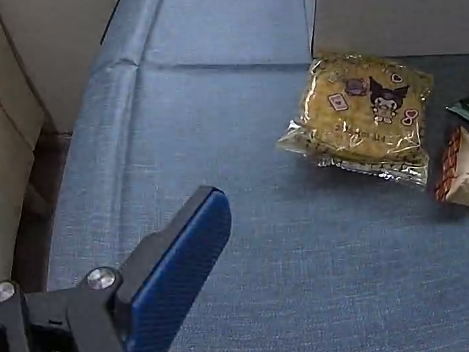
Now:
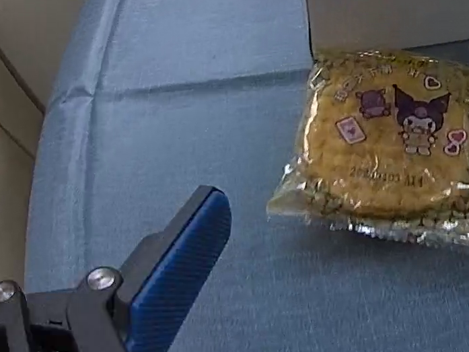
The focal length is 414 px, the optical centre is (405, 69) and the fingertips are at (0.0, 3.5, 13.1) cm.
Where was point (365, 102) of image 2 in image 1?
[349, 85]
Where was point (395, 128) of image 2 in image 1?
[368, 104]
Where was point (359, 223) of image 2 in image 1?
[339, 161]
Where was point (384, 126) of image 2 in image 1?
[361, 102]
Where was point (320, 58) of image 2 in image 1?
[319, 55]
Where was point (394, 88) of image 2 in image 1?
[370, 79]
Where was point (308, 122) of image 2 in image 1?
[309, 94]
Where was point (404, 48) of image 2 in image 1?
[379, 55]
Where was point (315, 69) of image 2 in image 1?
[315, 62]
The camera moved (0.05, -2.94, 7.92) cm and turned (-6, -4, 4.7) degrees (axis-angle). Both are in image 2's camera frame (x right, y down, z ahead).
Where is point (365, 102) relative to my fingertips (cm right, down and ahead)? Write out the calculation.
In image 1: (349, 85)
Lens distortion: small
Corrected for the turn = (349, 85) rotated by (6, 4, -4.7) degrees = (378, 45)
Shift in y = 45 - 102 = -57 px
Pixels from centre = 45 - 69 = -24 px
Depth = (focal length * move down - pixels from centre * move ahead) / shift = (414 * (-2.94) - (-24) * 7.92) / (-57) = (-1217.16 - (-190.08)) / (-57) = -1027.08 / (-57) = 18.0 cm
Right of the camera = (x - centre x) * depth / focal length = (365 - 405) * 18.0 / 414 = -1.7 cm
Down from the camera = (y - centre y) * depth / focal length = (102 - 69) * 18.0 / 414 = 1.4 cm
From the fingertips = (right, down, depth) - fingertips = (-1.7, 1.4, 18.0) - (0.0, 3.5, 13.1) = (-1.7, -2.1, 4.9) cm
If I closed now, would that point be between the fingertips? no
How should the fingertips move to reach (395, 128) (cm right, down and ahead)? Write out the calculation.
In image 1: (368, 104)
Lens distortion: small
Corrected for the turn = (368, 104) rotated by (6, 4, -4.7) degrees = (398, 62)
Shift in y = 62 - 128 = -66 px
Pixels from centre = 62 - 69 = -7 px
Depth = (focal length * move down - pixels from centre * move ahead) / shift = (414 * (-2.94) - (-7) * 7.92) / (-66) = (-1217.16 - (-55.44)) / (-66) = -1161.72 / (-66) = 17.6 cm
Right of the camera = (x - centre x) * depth / focal length = (395 - 405) * 17.6 / 414 = -0.4 cm
Down from the camera = (y - centre y) * depth / focal length = (128 - 69) * 17.6 / 414 = 2.5 cm
From the fingertips = (right, down, depth) - fingertips = (-0.4, 2.5, 17.6) - (0.0, 3.5, 13.1) = (-0.4, -1.0, 4.5) cm
If I closed now, would that point be between the fingertips? no
